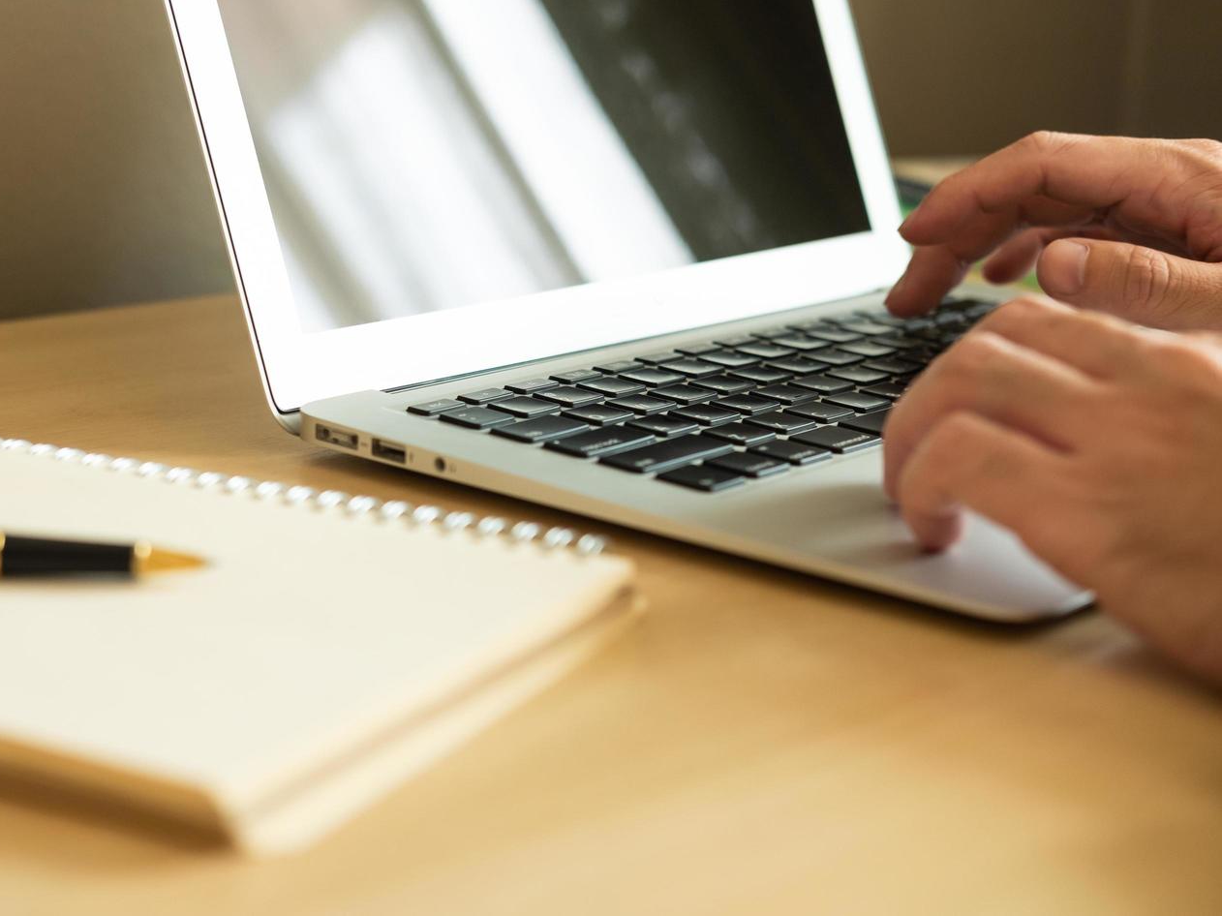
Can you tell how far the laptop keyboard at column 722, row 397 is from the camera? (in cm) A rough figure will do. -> 60 cm
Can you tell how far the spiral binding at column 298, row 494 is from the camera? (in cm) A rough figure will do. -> 50 cm
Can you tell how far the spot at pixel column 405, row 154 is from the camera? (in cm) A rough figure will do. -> 66 cm
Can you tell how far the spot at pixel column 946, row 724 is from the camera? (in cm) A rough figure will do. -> 43 cm
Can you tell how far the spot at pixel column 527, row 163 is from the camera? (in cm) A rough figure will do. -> 70 cm
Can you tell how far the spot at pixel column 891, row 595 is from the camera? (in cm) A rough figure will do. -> 48 cm
